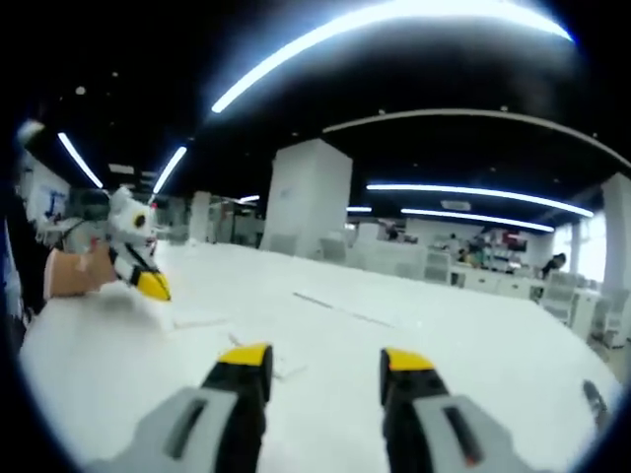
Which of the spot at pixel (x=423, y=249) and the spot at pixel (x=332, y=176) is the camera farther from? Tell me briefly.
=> Probably the spot at pixel (x=332, y=176).
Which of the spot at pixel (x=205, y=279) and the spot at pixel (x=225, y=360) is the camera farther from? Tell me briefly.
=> Probably the spot at pixel (x=205, y=279).
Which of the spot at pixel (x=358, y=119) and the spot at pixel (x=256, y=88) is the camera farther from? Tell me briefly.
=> Probably the spot at pixel (x=358, y=119).
